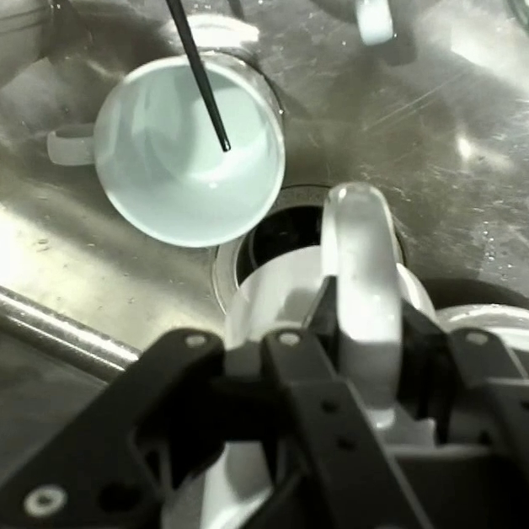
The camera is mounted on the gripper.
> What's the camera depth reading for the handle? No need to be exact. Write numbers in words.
six inches
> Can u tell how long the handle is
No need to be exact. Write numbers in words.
two inches
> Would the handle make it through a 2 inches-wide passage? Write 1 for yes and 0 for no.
1
